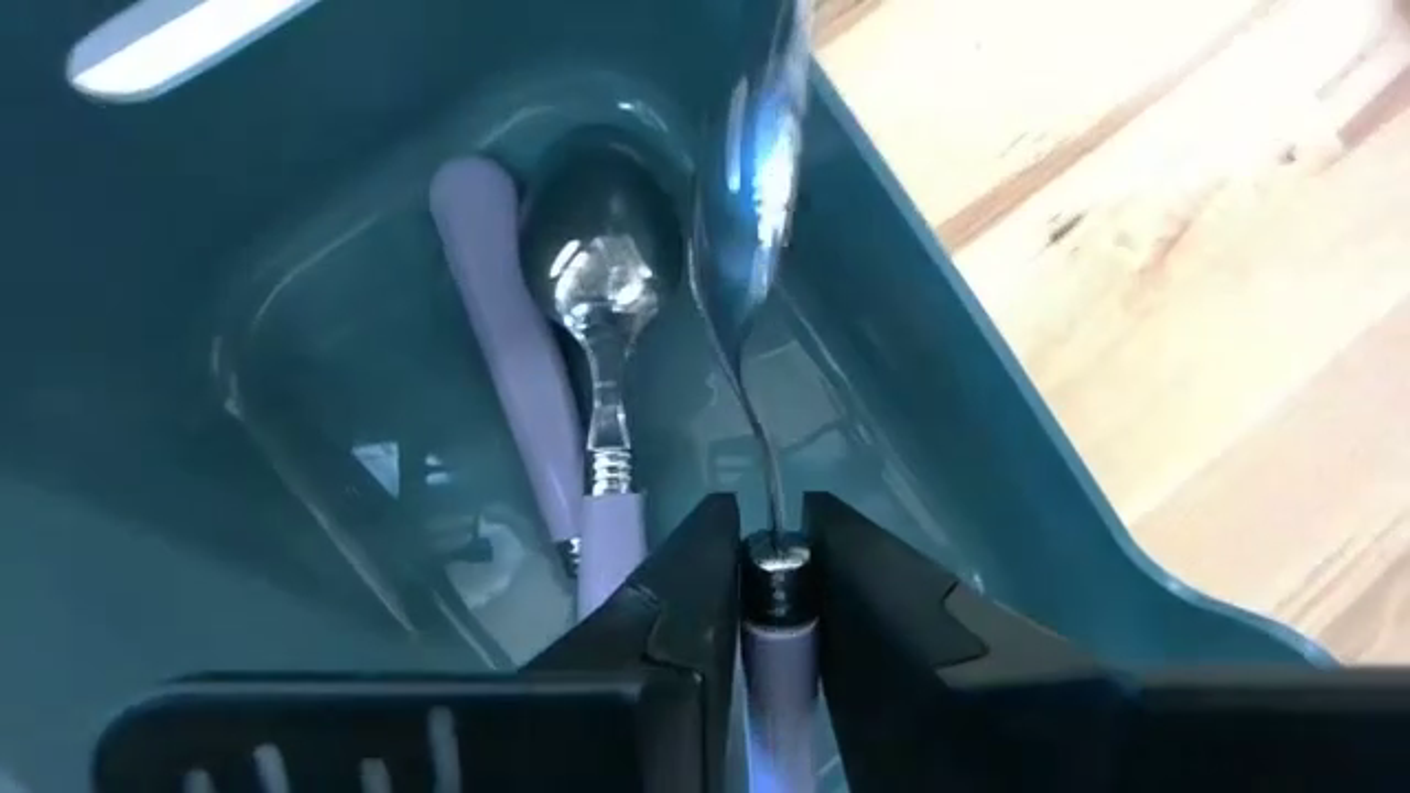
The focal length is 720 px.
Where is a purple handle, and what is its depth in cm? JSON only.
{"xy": [472, 186], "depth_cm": 15.1}
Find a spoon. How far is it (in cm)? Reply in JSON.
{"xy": [604, 245], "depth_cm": 14.7}
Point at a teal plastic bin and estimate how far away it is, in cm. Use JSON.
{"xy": [243, 364], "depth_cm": 14.3}
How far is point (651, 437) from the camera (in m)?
0.165
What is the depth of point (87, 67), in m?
0.093
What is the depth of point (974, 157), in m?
0.181
